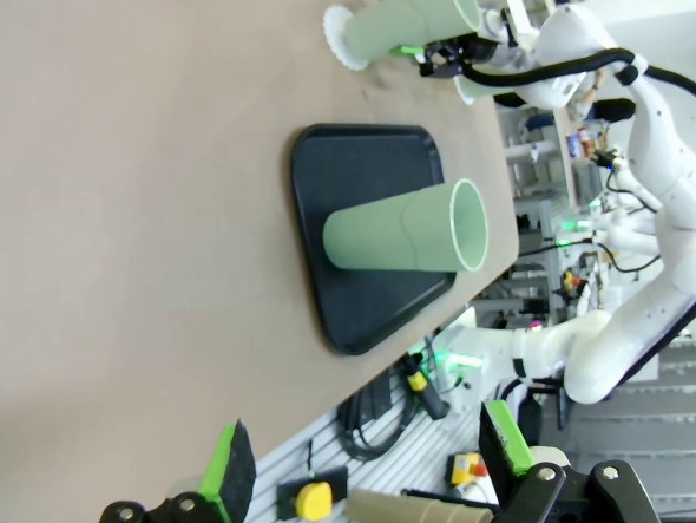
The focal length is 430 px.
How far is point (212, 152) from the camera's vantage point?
36.0 centimetres

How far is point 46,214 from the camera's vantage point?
245 millimetres

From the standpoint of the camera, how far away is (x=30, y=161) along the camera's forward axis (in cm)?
23.4

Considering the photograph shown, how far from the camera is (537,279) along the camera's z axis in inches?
99.74

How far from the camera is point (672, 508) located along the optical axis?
216.0cm

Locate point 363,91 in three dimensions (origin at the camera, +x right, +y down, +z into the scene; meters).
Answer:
(0.022, -0.227, 0.545)

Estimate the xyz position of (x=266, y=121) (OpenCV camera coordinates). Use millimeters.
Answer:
(-82, -141, 411)

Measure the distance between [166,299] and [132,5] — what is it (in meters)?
0.26

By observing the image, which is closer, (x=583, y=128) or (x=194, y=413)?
(x=194, y=413)

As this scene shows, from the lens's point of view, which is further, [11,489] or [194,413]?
[194,413]

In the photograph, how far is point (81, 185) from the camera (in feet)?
0.88

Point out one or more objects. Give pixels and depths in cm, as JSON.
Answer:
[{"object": "gripped cup", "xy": [408, 24], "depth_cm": 45.1}, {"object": "table", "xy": [118, 208], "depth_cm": 29.0}, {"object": "tray", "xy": [361, 161], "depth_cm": 52.8}]

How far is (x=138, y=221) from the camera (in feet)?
1.00

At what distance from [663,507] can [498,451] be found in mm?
3672

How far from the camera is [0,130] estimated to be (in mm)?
215

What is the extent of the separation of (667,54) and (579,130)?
110.72 inches

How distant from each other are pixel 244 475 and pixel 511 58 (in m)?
0.63

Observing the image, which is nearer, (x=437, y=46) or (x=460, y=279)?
(x=437, y=46)
